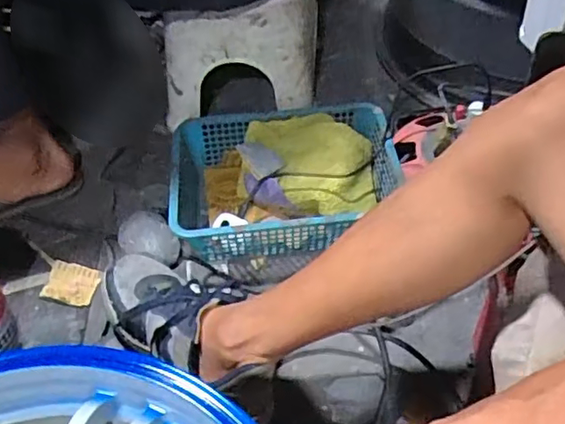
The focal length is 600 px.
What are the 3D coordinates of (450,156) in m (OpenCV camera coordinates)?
(0.140, -0.046, 0.501)

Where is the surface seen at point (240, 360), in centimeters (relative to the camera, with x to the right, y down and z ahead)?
(-4.1, 14.6, 58.9)

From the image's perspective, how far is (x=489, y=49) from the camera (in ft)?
2.86

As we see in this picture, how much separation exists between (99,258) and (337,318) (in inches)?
15.21

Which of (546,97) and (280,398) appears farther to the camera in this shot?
(280,398)

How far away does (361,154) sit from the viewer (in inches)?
31.49

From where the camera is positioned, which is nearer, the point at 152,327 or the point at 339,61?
the point at 152,327

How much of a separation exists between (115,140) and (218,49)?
230 millimetres

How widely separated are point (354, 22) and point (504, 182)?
2.231 ft

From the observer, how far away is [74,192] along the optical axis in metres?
0.84

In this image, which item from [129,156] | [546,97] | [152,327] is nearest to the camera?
[546,97]

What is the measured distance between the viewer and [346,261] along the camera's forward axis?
540mm

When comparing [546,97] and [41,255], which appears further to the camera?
[41,255]

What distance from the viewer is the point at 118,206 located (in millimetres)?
846

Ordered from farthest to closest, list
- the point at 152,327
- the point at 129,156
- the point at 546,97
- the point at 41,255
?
the point at 129,156, the point at 41,255, the point at 152,327, the point at 546,97

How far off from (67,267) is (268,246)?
26.0 centimetres

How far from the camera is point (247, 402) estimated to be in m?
0.59

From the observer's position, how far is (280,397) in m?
0.67

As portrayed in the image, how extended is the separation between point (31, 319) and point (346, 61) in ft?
2.14

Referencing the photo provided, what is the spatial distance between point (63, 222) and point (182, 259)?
186mm

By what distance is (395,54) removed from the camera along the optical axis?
38.74 inches

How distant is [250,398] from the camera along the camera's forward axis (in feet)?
1.95

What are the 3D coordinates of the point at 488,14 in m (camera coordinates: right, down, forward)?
(0.285, -0.273, 0.829)
